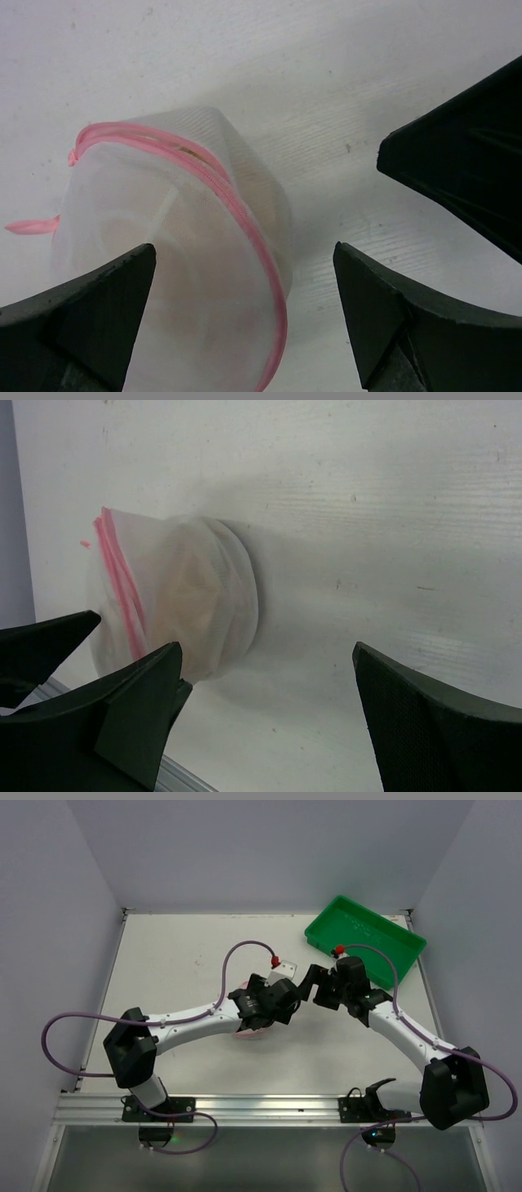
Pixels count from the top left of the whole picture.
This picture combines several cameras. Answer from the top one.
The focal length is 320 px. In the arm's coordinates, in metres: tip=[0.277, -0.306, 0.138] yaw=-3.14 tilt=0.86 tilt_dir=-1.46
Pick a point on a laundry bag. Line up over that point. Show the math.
Laundry bag: pixel (172, 237)
Going straight down, the gripper lands at: (248, 251)
Offset right in the image ≈ -0.032 m
Offset up in the image ≈ 0.007 m
Image right, in the arm's axes = (cos(yaw), sin(yaw)) = (cos(-3.14), sin(-3.14)) = (-1.000, -0.002)
Image up, in the arm's axes = (-sin(yaw), cos(yaw)) = (0.002, -1.000)
Move = offset right · image right + offset up · image up = -0.032 · (-1.000, -0.002) + 0.007 · (0.002, -1.000) = (0.032, -0.007) m
New position = tip + move = (0.277, -0.306) + (0.032, -0.007) = (0.309, -0.313) m
Distance to move = √(0.032² + (-0.007)²) = 0.033 m
Lined up before moving (within 0.02 m)? 0.033 ≥ 0.02, so no
